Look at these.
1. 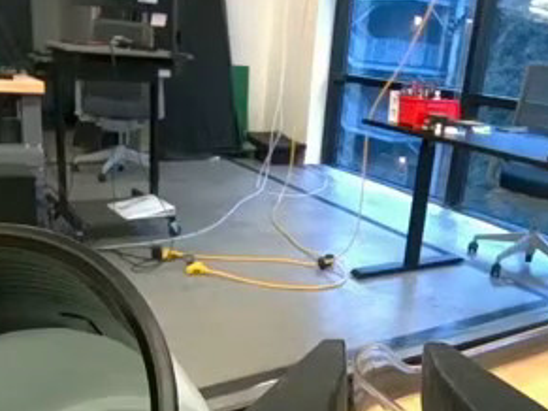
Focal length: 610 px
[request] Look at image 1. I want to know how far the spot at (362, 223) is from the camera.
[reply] 13.3 feet
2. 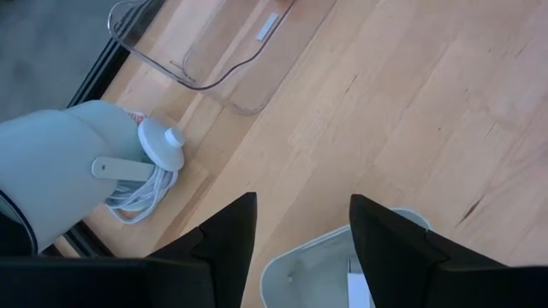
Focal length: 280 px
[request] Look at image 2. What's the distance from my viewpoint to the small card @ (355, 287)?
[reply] 0.7 feet
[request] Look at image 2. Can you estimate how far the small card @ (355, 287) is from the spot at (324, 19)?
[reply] 1.0 feet
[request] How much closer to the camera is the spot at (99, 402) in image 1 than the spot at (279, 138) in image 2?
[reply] 0.5 feet
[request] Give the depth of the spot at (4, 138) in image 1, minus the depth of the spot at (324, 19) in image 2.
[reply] 7.9 feet
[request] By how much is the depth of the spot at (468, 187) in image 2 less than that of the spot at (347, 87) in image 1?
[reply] 16.6 feet
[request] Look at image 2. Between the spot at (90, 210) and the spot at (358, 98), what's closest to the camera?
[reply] The spot at (90, 210)
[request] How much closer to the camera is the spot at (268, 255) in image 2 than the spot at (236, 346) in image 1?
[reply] 6.6 feet
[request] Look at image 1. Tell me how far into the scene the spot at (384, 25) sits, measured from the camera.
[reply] 16.3 feet
